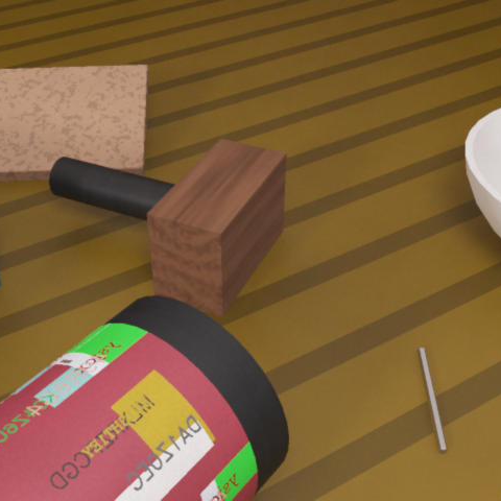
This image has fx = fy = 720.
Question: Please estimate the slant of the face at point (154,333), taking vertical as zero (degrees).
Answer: 87

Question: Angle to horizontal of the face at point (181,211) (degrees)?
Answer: 0

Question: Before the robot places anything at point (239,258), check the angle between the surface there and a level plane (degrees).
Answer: 90

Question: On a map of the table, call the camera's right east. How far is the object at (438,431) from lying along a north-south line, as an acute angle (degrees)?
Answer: 1

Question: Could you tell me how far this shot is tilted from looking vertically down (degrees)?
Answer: 52

